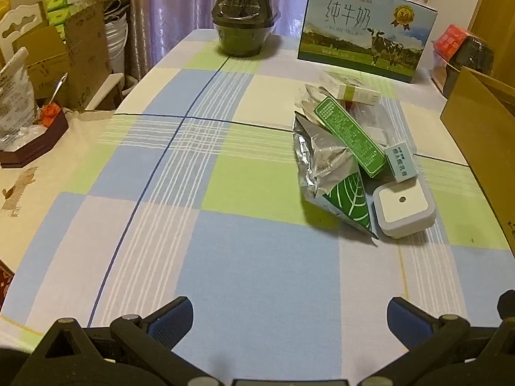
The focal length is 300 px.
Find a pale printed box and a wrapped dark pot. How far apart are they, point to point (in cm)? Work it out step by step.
Pale printed box: pixel (401, 161), depth ≈ 29.2 cm
Wrapped dark pot: pixel (243, 18), depth ≈ 46.2 cm
Gap across the image ≈ 39.1 cm
Depth gap = 46.2 − 29.2 = 17.0 cm
Distance = √(gap across the image² + depth gap²) = √(39.1² + 17.0²) = 42.6 cm
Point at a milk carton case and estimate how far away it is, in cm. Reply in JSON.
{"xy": [366, 34], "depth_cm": 51.9}
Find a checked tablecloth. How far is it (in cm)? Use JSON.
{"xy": [237, 213], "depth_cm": 30.7}
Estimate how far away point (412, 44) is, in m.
0.522
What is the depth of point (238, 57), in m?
0.549
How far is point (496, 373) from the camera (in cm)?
5.4
